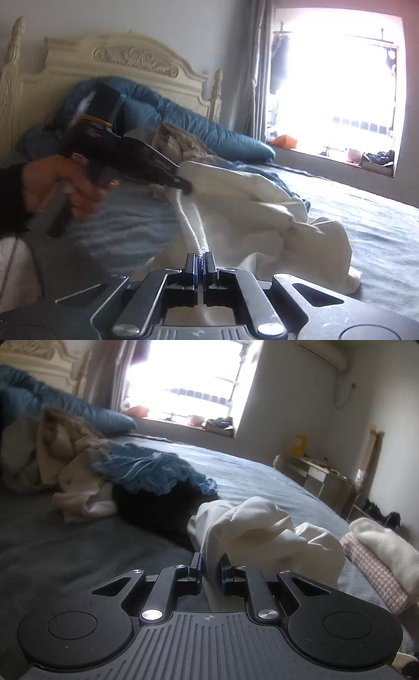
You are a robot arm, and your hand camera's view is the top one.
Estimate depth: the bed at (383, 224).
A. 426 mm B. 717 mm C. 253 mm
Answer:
B
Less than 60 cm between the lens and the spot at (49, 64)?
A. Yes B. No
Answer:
B
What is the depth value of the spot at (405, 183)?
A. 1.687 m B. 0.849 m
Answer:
A
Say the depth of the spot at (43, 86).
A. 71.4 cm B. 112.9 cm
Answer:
B
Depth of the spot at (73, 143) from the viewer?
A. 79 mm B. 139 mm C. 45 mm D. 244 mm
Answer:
D
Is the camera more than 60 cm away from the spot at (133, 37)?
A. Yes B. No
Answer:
A
